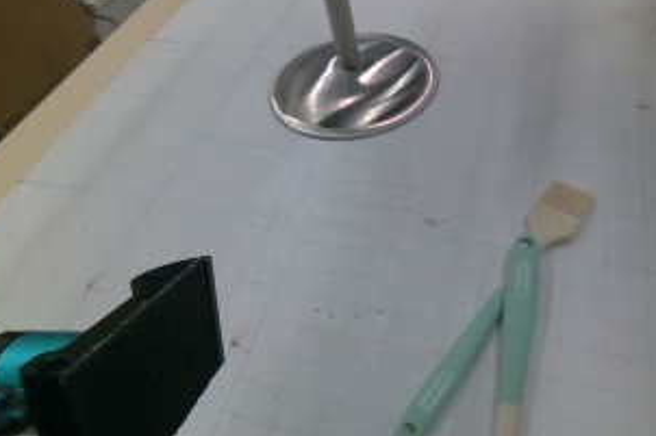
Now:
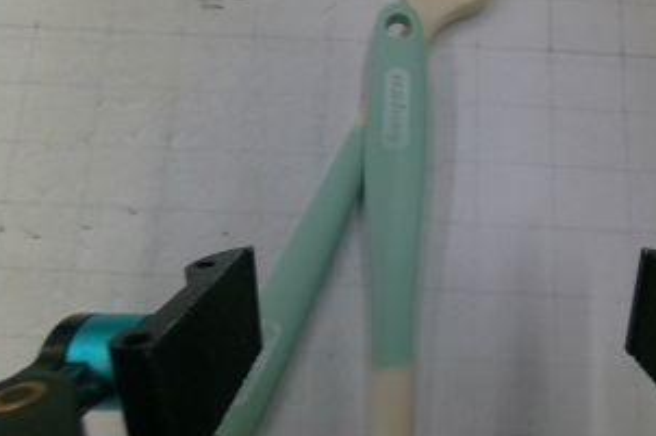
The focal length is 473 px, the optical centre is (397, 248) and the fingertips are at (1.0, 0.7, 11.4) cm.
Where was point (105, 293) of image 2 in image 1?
[361, 348]
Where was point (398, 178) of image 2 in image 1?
[520, 313]
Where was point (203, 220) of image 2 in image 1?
[415, 320]
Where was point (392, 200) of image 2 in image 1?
[516, 323]
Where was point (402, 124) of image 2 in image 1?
[525, 287]
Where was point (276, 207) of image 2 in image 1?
[454, 319]
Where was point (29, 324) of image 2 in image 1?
[321, 356]
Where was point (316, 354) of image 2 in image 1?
[466, 397]
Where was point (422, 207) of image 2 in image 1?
[532, 329]
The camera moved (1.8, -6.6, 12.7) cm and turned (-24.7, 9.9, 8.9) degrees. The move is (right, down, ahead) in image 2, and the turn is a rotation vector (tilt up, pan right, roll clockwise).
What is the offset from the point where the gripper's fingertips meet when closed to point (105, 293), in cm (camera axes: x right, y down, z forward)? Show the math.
In image 1: (361, 348)
Lens distortion: small
Without the rotation = (361, 348) rotated by (24.7, -9.9, -8.9) degrees = (276, 152)
Shift in x = 276 - 105 = 171 px
Pixels from centre = 276 - 397 = -121 px
Depth = (focal length · move right - pixels from centre · move ahead) / shift = (473 · 1.8 - (-121) · 12.7) / 171 = (851.4 - (-1536.7)) / 171 = 2388.1 / 171 = 14.0 cm
Right of the camera = (x - centre x) · depth / focal length = (105 - 397) · 14.0 / 473 = -8.6 cm
Down from the camera = (y - centre y) · depth / focal length = (293 - 248) · 14.0 / 473 = 1.3 cm
Offset = (right, down, depth) - fingertips = (-8.6, 1.3, 14.0) - (1.0, 0.7, 11.4) = (-9.6, 0.6, 2.6) cm
Would closing now pinch that exact spot? no
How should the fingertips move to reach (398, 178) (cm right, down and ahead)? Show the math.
In image 1: (520, 313)
Lens distortion: small
Without the rotation = (520, 313) rotated by (24.7, -9.9, -8.9) degrees = (430, 92)
Shift in y = 92 - 178 = -86 px
Pixels from centre = 92 - 248 = -156 px
Depth = (focal length · move down - pixels from centre · move ahead) / shift = (473 · (-6.6) - (-156) · 12.7) / (-86) = (-3121.8 - (-1981.2)) / (-86) = -1140.6 / (-86) = 13.3 cm
Right of the camera = (x - centre x) · depth / focal length = (398 - 397) · 13.3 / 473 = 0.0 cm
Down from the camera = (y - centre y) · depth / focal length = (178 - 248) · 13.3 / 473 = -2.0 cm
Offset = (right, down, depth) - fingertips = (0.0, -2.0, 13.3) - (1.0, 0.7, 11.4) = (-1.0, -2.7, 1.9) cm
Would closing now pinch that exact spot? no
